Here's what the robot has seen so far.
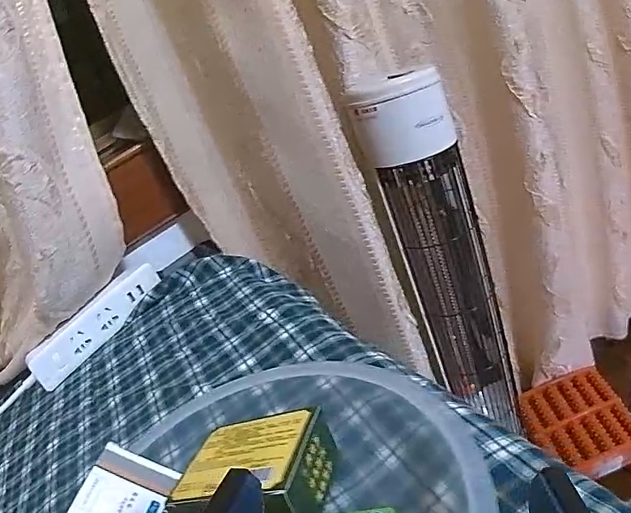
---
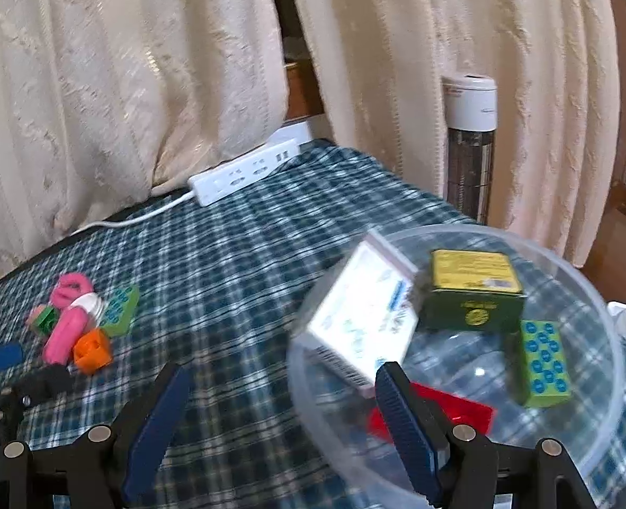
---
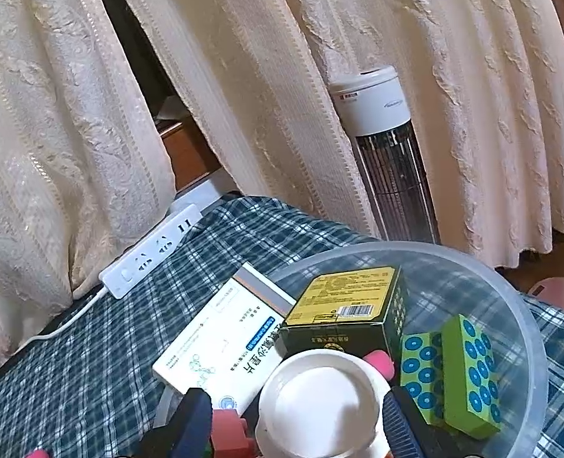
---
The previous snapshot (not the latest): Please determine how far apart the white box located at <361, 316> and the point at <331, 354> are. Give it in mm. 32 mm
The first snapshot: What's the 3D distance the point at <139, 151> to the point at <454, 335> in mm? 511 mm
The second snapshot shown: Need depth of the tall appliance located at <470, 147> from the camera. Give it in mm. 556 mm
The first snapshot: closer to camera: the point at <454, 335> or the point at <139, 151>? the point at <139, 151>
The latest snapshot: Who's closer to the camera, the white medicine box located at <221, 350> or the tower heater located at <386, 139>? the white medicine box
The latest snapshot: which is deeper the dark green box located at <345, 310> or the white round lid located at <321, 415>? the dark green box
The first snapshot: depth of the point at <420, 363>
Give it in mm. 675 mm
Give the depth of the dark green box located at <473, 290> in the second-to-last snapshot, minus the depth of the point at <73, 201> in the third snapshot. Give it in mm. -344 mm
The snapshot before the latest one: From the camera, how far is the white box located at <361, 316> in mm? 195 mm
